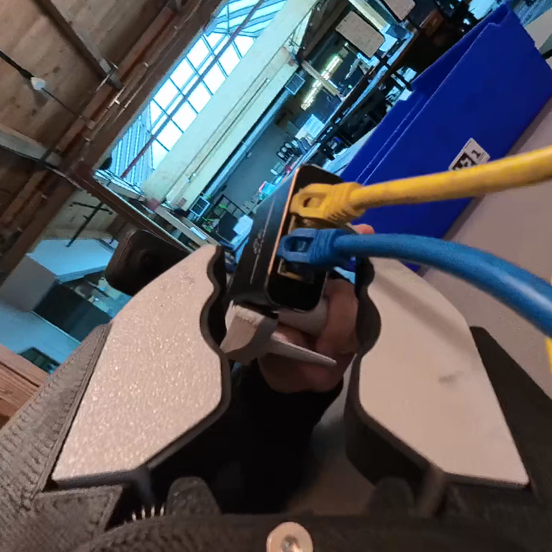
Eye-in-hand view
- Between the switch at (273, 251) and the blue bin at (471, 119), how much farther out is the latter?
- 243 millimetres
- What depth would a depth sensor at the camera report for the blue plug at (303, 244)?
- 134 millimetres
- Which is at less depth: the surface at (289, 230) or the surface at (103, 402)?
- the surface at (103, 402)
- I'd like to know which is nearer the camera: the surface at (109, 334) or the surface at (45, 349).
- the surface at (109, 334)
